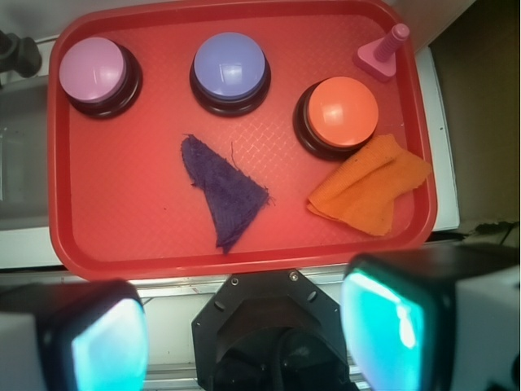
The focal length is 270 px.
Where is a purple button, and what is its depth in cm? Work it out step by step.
Position in the image: (229, 63)
Edges: (205, 89), (254, 41)
Apparent size = sqrt((254 - 205)^2 + (89 - 41)^2) = 69 px
Physical size ≈ 7.2 cm
Distance from the camera = focal length * physical size / apparent size = 270 * 7.2 / 69 = 28.2 cm
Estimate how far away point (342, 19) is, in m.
0.31
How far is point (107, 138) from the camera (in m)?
0.30
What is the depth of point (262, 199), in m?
0.29
